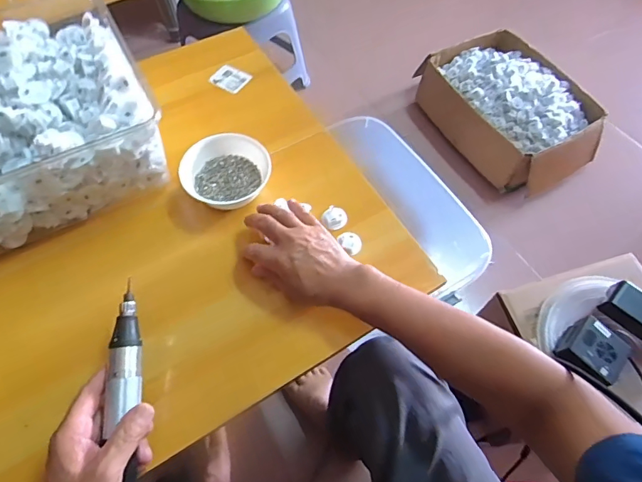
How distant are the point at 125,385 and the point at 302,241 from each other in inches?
8.92

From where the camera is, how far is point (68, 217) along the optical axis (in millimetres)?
555

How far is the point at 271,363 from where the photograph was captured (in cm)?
54.9

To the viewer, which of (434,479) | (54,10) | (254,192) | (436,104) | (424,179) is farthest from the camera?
(436,104)

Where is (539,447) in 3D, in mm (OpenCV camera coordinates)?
(186, 174, 375)

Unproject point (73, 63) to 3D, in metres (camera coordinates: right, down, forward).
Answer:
(-0.324, -0.233, 0.568)

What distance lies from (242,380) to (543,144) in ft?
3.061

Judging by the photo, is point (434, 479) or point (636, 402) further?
point (636, 402)

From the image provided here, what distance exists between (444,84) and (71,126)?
0.935 meters

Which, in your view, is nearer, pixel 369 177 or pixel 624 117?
pixel 369 177

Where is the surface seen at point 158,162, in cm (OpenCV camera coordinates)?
(-20.9, -10.2, 56.4)

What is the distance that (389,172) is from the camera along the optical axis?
1001 mm

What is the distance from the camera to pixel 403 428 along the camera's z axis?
47.6 centimetres

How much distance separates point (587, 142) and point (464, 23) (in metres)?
1.574

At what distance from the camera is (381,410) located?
49.5cm

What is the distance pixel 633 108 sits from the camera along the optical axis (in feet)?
5.864

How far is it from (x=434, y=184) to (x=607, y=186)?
0.710 meters

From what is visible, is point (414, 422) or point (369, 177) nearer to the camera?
point (414, 422)

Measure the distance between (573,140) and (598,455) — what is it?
3.217 feet

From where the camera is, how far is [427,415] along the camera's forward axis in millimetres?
484

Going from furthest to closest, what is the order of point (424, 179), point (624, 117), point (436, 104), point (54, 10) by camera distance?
point (624, 117) > point (436, 104) > point (424, 179) > point (54, 10)

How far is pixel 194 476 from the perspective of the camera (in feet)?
2.727

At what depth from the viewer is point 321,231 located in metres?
0.521
